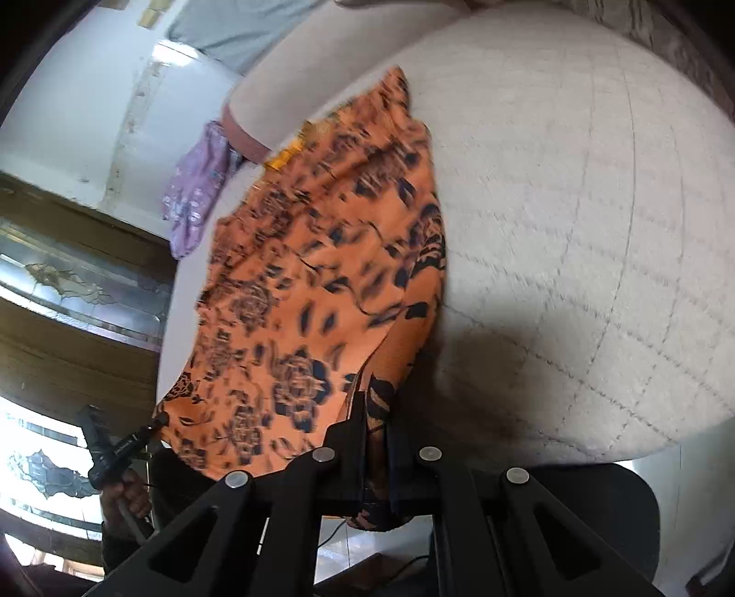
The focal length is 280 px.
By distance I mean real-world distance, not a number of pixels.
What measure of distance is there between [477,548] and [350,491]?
0.123 feet

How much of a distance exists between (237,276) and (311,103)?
18.52 inches

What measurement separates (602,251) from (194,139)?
1.26 meters

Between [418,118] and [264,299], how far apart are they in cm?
27.1

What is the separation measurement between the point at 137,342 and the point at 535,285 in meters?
1.47

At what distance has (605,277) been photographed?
0.359 ft

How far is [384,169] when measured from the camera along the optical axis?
0.24 m

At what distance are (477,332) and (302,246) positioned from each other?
204 millimetres

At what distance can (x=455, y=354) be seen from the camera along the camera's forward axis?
15.9cm

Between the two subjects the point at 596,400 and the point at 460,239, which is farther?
the point at 460,239

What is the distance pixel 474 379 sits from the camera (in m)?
0.15

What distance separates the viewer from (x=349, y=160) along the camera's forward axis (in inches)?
11.03

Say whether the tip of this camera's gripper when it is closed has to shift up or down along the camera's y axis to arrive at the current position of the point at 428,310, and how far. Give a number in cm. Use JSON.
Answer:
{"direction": "up", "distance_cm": 4.2}

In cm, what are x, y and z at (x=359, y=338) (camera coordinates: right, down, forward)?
(-0.9, 1.2, 19.8)

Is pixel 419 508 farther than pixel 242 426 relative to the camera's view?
No

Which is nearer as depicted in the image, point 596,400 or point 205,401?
point 596,400

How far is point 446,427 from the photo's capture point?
0.490ft

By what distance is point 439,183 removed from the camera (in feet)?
0.68

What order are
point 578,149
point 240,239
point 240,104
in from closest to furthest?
point 578,149, point 240,239, point 240,104

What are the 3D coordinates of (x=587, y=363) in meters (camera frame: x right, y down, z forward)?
(0.104, 0.020, 0.108)

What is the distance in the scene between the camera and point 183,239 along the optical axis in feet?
2.53

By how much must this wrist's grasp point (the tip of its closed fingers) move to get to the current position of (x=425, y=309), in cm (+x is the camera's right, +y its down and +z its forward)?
(2.7, -4.3, 1.9)

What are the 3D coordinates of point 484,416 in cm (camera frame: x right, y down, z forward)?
(5.9, 5.0, 13.7)

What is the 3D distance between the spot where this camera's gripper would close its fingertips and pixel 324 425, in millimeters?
92

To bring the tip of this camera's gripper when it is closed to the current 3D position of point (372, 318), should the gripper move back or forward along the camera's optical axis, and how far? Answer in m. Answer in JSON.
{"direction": "forward", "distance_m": 0.068}

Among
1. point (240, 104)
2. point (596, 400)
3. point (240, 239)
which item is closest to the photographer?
point (596, 400)

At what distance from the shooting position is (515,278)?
147 mm
